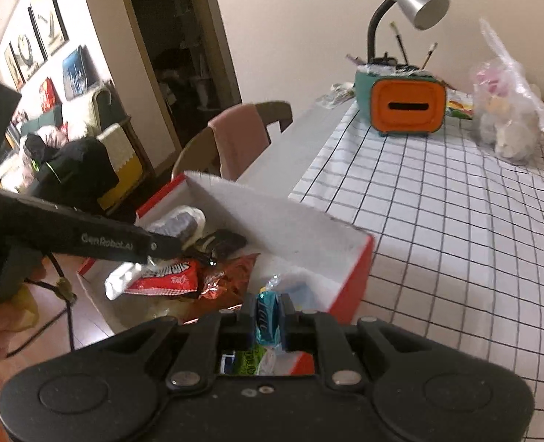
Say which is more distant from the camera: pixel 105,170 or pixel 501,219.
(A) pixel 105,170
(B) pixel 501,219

A

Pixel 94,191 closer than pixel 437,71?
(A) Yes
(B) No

B

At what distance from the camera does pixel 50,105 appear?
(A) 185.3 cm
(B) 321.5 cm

A

